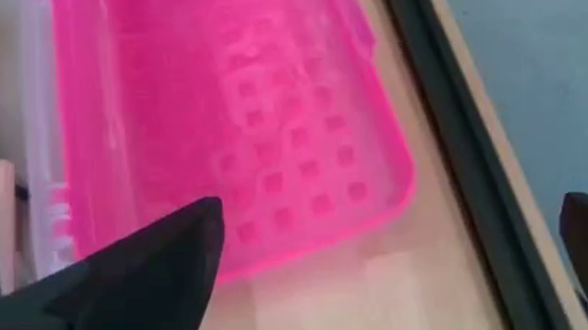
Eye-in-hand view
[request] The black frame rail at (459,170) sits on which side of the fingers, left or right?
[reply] Right.
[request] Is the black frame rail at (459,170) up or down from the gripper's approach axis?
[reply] Down.
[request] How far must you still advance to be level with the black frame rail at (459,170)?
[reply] About 10.0 cm.
